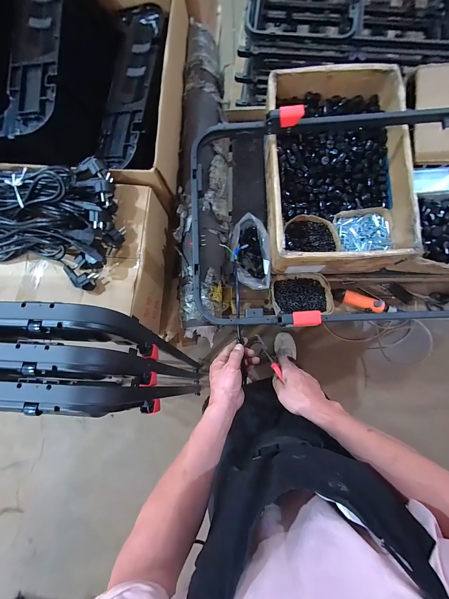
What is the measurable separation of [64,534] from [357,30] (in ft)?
9.771

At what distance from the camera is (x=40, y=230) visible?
0.526 metres

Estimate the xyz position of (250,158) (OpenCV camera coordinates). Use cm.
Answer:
(9.0, -47.8, 85.8)

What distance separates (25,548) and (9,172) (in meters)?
1.876

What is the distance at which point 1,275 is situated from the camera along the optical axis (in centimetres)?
57.6

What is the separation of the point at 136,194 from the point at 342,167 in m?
0.592

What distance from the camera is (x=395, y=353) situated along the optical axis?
1.391 meters

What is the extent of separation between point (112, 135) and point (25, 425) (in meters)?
1.581

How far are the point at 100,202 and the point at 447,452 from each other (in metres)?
1.711

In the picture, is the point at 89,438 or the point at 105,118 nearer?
the point at 105,118

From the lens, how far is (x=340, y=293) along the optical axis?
2.570 ft

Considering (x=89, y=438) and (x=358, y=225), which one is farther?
(x=89, y=438)

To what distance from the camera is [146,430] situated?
1471 millimetres

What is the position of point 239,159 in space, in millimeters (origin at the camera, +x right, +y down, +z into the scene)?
(49, -475, 857)

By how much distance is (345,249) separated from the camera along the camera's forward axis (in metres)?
0.723

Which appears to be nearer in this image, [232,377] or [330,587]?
[330,587]

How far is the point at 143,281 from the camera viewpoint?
574mm

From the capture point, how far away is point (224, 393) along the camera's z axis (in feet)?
1.584

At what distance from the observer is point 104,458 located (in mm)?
1460

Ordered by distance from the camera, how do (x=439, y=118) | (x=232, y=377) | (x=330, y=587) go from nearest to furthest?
(x=330, y=587), (x=232, y=377), (x=439, y=118)

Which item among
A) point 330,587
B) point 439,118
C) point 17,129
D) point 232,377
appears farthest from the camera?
point 439,118

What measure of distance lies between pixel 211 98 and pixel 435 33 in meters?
1.660

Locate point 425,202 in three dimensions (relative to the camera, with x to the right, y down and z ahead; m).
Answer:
(0.598, -0.289, 0.752)
